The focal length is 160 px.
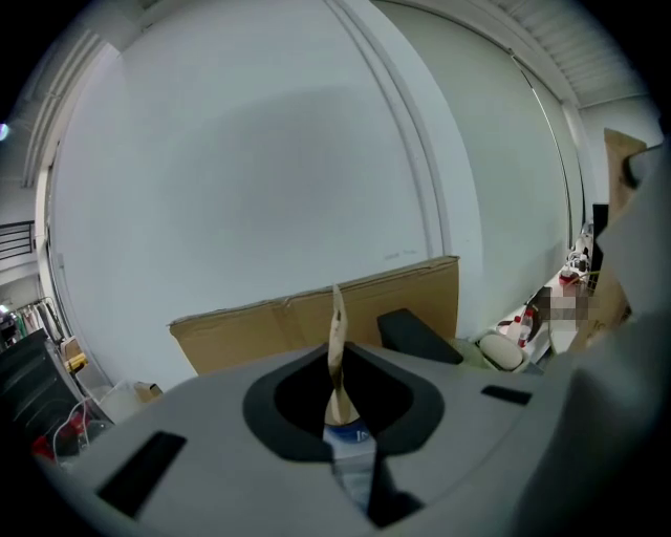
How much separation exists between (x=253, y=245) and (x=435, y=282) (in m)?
0.32

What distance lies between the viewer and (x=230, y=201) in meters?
0.23

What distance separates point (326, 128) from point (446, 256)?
0.31 m

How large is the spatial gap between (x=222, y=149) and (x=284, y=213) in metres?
0.18

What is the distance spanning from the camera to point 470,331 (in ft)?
0.95

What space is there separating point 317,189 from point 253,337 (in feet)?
0.92

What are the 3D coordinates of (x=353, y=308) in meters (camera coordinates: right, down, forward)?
(0.028, 0.067, 0.252)

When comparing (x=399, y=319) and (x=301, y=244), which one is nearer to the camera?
(x=399, y=319)

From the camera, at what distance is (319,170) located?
0.762ft

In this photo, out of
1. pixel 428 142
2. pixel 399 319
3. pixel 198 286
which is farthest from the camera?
pixel 198 286

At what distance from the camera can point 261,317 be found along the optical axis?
24.9 cm

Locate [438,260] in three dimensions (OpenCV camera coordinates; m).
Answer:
(0.179, -0.013, 0.250)

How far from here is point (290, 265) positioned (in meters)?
0.26

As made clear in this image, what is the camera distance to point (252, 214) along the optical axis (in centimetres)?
23.7

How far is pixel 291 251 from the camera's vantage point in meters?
0.26

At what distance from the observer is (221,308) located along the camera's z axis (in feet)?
0.86

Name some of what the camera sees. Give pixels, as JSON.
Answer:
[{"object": "thin tan toothbrush", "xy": [337, 340]}]

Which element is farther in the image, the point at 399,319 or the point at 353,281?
the point at 353,281
